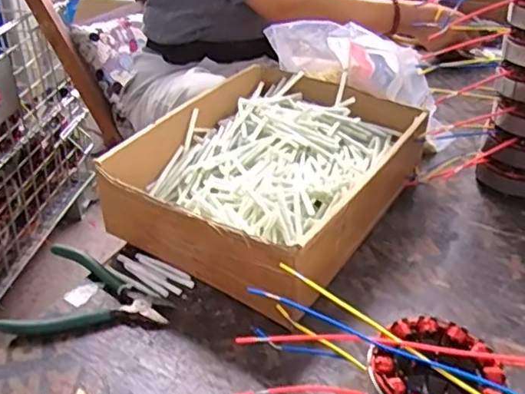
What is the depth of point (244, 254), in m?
0.613
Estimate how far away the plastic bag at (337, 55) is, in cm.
75.3
